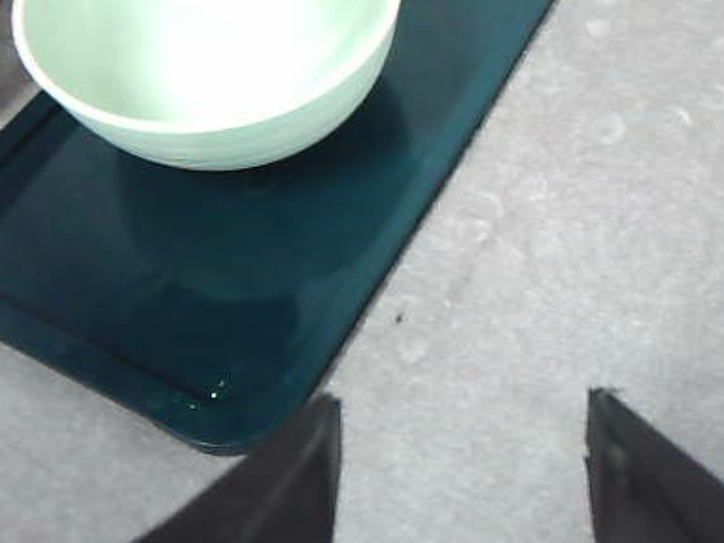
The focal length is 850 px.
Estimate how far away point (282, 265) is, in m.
0.308
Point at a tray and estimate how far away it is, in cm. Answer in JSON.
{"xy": [203, 297], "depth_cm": 30.0}
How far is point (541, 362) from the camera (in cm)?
29.3
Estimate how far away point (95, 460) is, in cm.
27.3
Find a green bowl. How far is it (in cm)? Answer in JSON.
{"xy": [206, 17], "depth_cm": 34.9}
